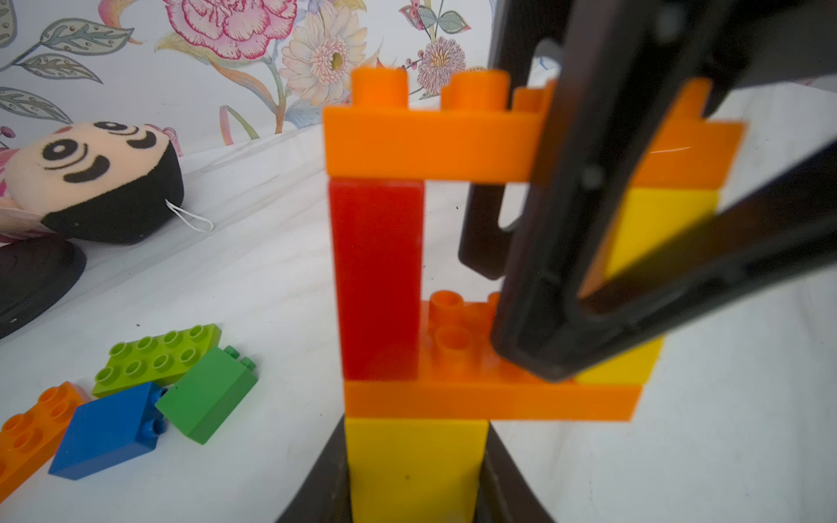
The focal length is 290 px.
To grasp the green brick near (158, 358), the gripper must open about 3 cm.
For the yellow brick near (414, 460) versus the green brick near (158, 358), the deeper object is the green brick.
